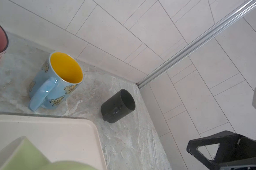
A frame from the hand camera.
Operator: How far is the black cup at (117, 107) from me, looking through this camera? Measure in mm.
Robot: Roughly 474 mm from the viewpoint.
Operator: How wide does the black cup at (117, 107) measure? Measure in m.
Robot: Roughly 0.076 m.
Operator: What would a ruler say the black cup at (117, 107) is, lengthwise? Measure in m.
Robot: About 0.129 m.
